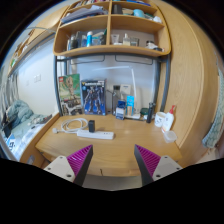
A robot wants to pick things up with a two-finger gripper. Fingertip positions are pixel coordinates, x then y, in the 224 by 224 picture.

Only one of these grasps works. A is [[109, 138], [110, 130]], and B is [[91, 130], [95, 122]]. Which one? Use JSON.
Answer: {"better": "B", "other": "off_balance"}

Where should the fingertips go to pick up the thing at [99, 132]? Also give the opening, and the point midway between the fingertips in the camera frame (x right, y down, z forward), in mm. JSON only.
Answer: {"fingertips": [[86, 124], [97, 128]], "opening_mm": 79, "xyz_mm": [-120, 84, 499]}

